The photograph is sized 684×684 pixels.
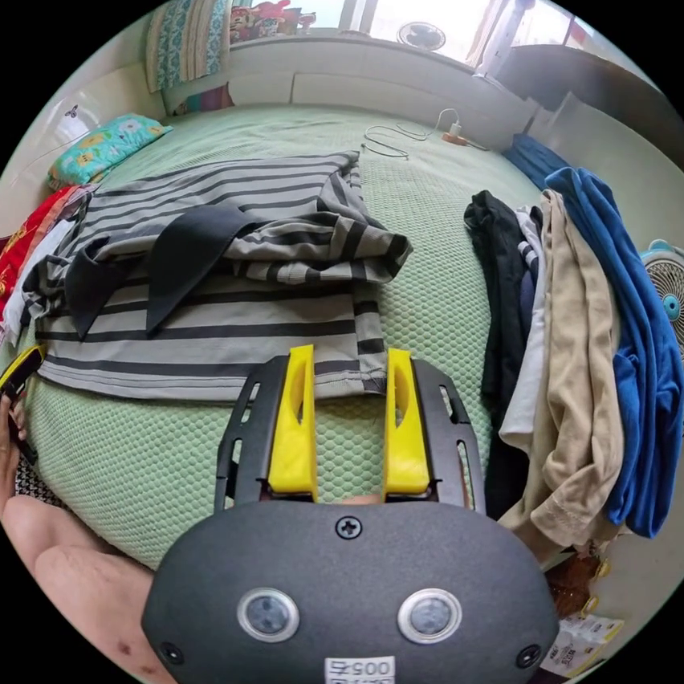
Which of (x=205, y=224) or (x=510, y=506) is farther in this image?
(x=205, y=224)

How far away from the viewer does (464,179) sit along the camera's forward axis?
1.248 ft

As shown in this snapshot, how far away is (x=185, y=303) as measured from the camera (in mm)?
166

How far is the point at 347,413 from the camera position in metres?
0.147

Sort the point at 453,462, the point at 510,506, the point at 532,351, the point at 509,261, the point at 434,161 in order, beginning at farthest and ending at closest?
the point at 434,161
the point at 509,261
the point at 532,351
the point at 510,506
the point at 453,462

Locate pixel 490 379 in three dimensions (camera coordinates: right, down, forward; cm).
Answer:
(12.4, 3.0, 16.0)

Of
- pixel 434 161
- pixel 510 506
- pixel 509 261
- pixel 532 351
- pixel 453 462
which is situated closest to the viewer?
pixel 453 462

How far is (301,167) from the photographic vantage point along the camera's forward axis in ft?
0.829

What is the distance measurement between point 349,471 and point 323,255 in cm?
15.3

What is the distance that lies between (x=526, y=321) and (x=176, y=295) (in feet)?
0.967

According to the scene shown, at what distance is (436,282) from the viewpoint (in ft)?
0.665

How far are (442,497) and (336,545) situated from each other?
3.3 centimetres

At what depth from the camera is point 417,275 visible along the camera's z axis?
0.671ft

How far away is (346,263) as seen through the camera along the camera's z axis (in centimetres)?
16.2

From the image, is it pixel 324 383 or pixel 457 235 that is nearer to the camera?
pixel 324 383

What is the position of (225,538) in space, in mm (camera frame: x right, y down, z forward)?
(-29, 46, 37)

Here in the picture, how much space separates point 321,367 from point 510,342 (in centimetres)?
15.2

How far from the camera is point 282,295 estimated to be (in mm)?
174

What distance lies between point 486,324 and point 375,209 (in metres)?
0.191

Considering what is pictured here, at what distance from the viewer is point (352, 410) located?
0.487ft

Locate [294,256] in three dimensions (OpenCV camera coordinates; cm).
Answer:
(-3.6, -6.4, 16.1)

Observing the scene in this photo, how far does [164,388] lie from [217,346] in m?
0.055

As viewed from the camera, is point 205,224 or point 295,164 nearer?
point 205,224
